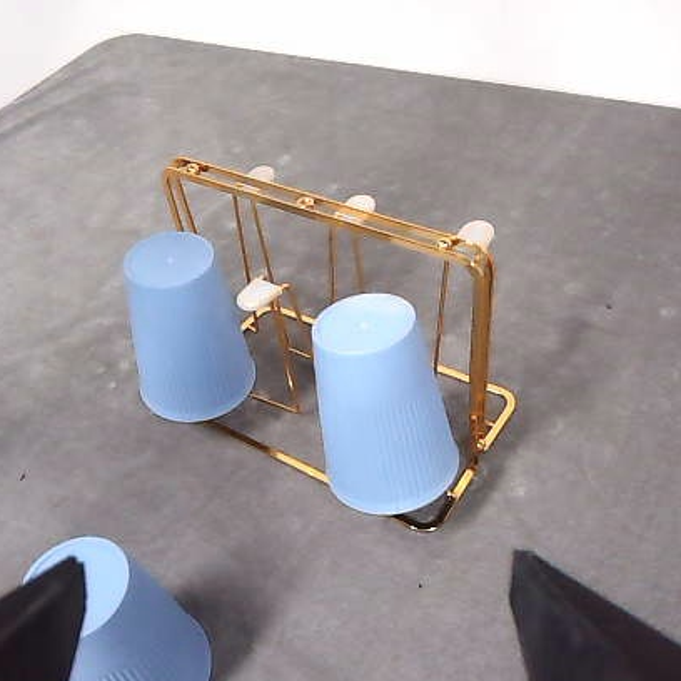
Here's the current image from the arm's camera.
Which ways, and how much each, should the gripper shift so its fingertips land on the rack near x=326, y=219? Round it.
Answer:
Travel 2 centimetres to the right, 1 centimetre up and 32 centimetres forward.
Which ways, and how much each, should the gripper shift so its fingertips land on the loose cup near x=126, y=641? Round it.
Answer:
Travel 8 centimetres to the left, 17 centimetres down and 19 centimetres forward.
